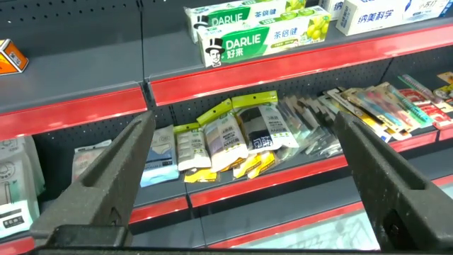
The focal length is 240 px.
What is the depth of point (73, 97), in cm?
36.1
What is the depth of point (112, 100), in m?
0.372
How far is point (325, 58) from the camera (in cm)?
41.9
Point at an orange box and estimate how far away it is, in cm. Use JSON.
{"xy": [13, 59], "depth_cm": 39.6}
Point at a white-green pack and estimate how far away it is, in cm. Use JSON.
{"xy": [233, 42], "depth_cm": 36.4}
